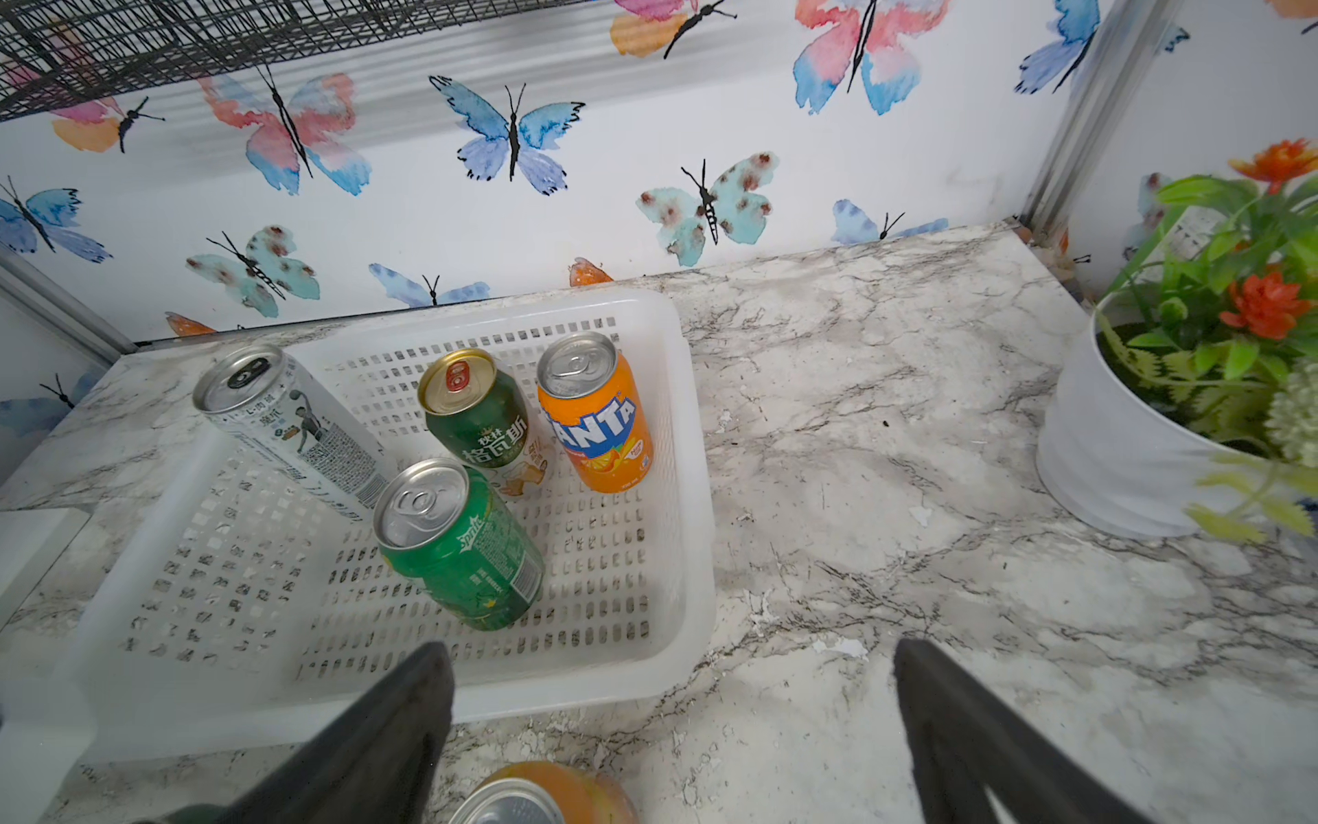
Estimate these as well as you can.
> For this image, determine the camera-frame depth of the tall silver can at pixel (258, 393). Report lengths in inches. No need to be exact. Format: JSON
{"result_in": 11}
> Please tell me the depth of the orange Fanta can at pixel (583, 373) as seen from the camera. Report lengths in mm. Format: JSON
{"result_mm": 292}
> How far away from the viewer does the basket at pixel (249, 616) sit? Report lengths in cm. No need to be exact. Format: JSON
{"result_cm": 30}
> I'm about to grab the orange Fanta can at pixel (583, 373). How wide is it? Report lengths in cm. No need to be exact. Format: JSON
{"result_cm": 6}
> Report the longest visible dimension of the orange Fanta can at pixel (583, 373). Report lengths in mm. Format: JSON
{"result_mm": 116}
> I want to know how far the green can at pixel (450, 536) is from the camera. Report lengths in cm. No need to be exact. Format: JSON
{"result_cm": 24}
